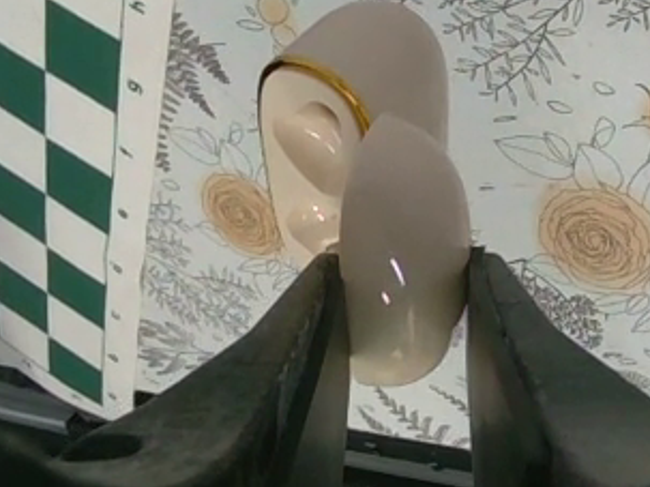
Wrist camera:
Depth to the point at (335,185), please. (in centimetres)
14.8 centimetres from the camera.
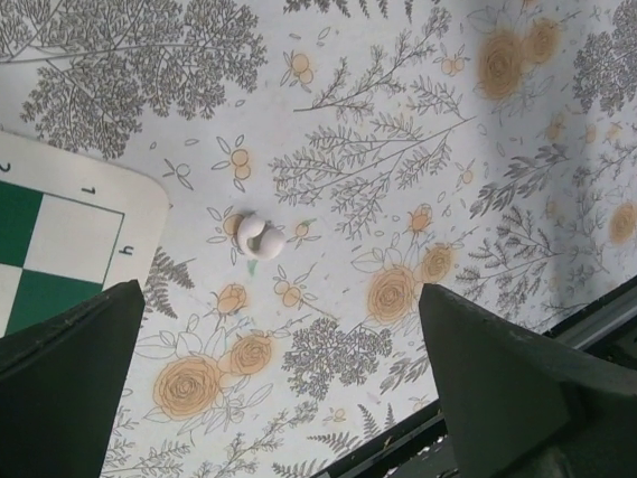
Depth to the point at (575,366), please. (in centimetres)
8.6 centimetres from the camera.
